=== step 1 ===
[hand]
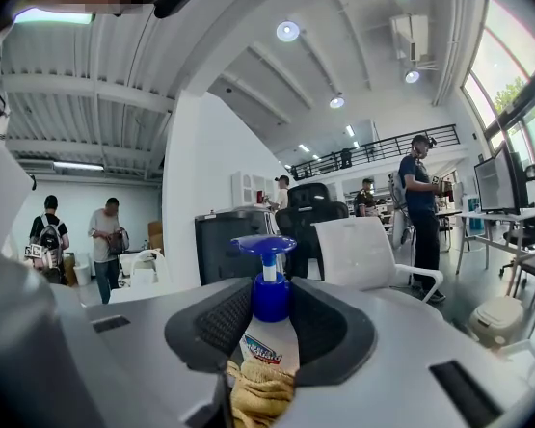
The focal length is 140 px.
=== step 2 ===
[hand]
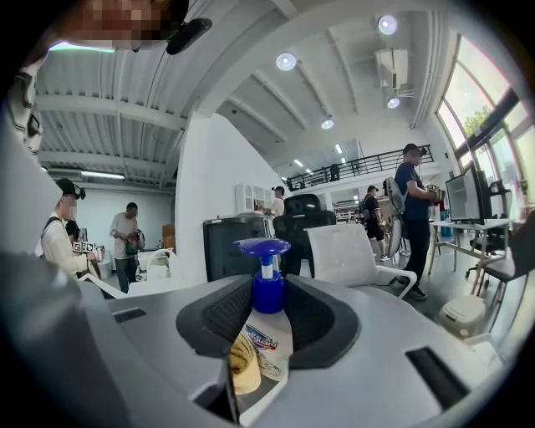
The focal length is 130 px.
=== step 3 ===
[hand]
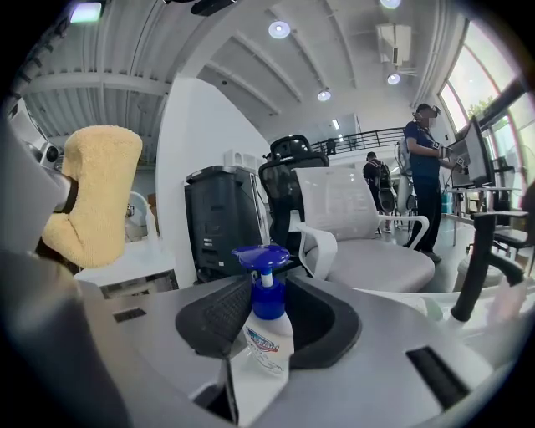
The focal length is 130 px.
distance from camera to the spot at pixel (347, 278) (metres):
0.30
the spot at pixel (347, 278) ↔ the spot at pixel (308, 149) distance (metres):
0.77
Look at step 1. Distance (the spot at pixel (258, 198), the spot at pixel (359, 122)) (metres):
5.04
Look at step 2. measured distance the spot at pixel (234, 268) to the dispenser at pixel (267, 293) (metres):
1.05
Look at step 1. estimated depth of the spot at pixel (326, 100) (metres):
4.53
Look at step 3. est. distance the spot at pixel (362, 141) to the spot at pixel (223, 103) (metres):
5.04
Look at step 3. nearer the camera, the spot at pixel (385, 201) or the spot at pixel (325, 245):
spot at pixel (325, 245)
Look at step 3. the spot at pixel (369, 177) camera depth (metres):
1.91
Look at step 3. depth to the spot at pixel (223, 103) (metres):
2.19
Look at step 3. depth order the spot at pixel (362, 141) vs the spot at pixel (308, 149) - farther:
spot at pixel (362, 141)
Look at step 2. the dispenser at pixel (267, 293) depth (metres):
0.08
